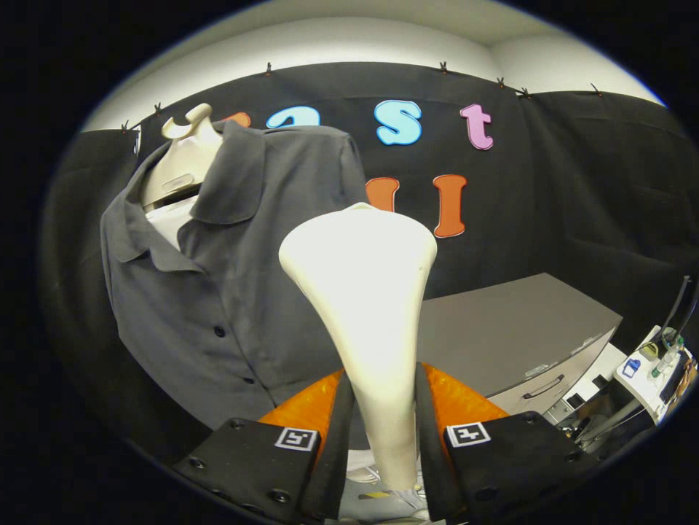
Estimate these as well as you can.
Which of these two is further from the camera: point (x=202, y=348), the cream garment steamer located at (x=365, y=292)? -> point (x=202, y=348)
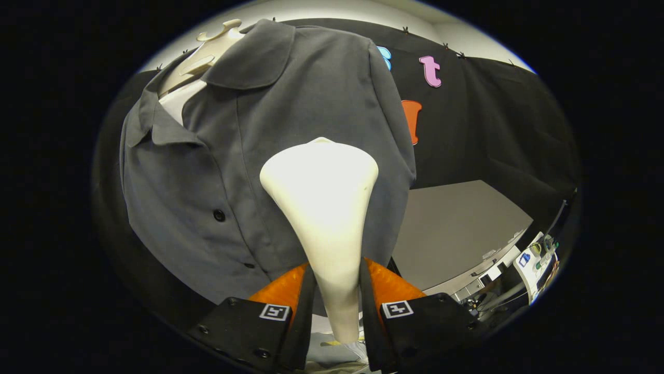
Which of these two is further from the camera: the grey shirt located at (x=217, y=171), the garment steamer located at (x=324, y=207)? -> grey shirt
